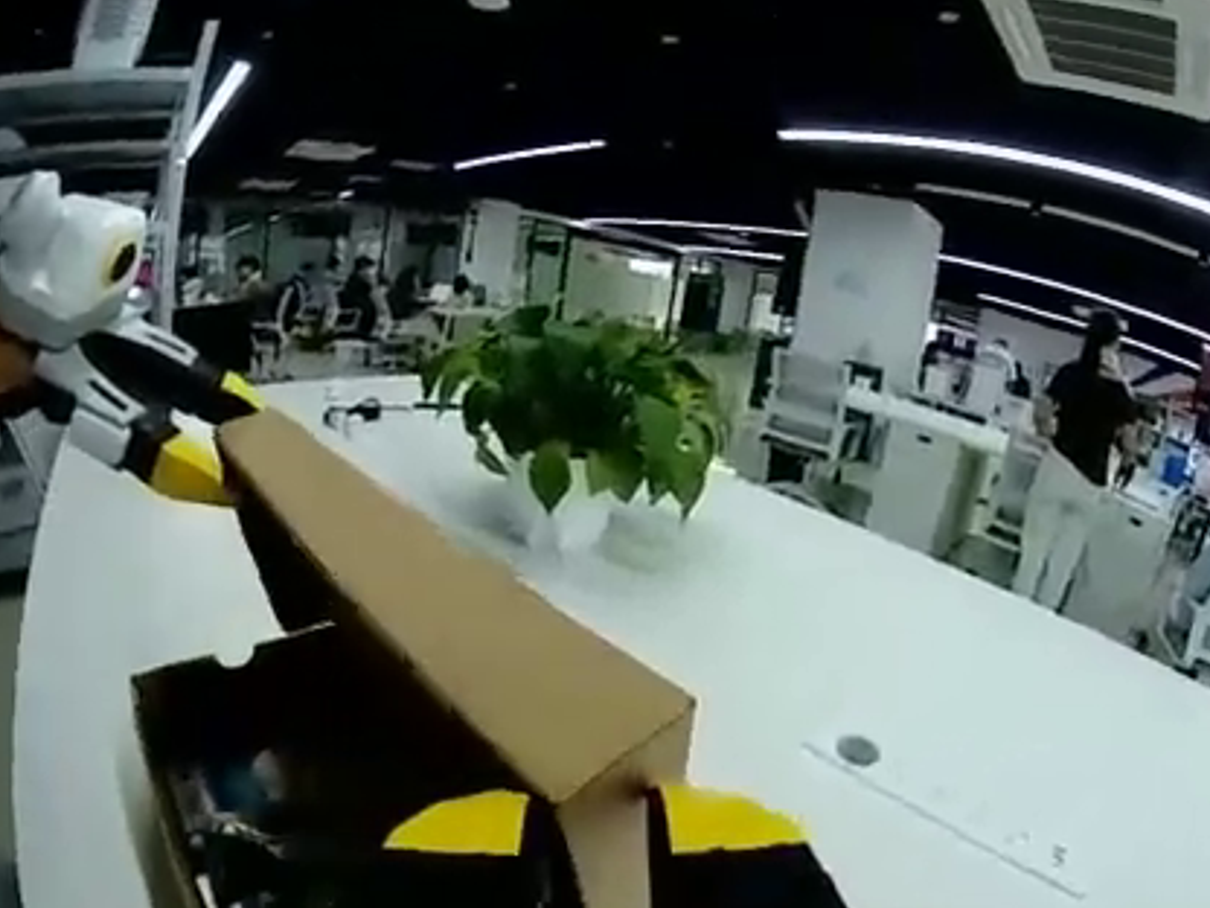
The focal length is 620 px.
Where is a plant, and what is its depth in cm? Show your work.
Position in the image: (600, 391)
Endpoints: (551, 511), (591, 320)
Apparent span = √((591 - 551)² + (511 - 320)²) = 195 px
Physical span ≈ 21.2 cm
Distance from the camera = focal length · physical span / apparent span = 620 · 21.2 / 195 = 67.4 cm
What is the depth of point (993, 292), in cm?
501.5
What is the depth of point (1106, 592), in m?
2.018
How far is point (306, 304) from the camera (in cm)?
556.7
